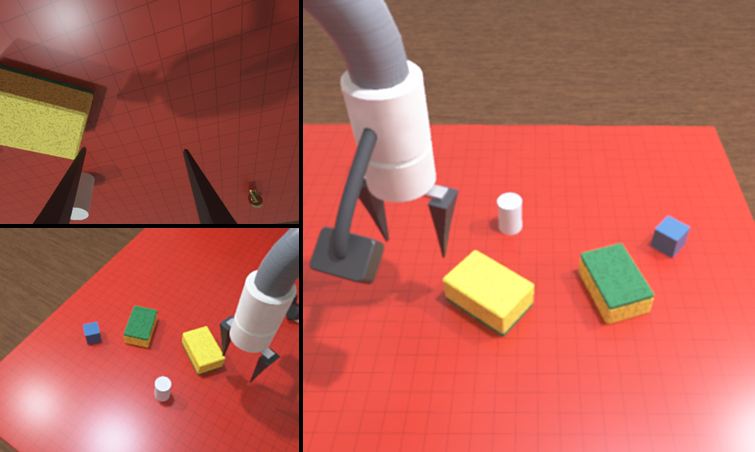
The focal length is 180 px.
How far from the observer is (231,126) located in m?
0.22

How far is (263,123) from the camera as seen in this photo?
0.718ft

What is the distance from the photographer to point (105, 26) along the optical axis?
5.53 inches

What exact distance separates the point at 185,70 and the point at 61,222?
0.15 m

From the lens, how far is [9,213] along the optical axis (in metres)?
0.30

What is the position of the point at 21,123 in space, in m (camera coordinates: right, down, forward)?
(-0.105, 0.010, 0.139)

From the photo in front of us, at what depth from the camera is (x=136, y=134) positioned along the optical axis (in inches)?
8.32

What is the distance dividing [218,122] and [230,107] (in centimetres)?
2.1

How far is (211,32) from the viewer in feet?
0.50

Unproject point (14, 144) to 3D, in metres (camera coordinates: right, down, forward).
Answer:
(-0.121, 0.029, 0.151)

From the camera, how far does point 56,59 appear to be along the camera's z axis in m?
0.15

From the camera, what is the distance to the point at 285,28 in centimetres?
15.7

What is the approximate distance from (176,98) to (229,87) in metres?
0.05

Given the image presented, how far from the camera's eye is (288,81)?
0.618 ft

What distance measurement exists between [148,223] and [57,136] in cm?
28.6

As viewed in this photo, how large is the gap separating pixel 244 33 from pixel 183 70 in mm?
55

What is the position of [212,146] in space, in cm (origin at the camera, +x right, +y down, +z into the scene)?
(7.7, 4.3, 23.5)
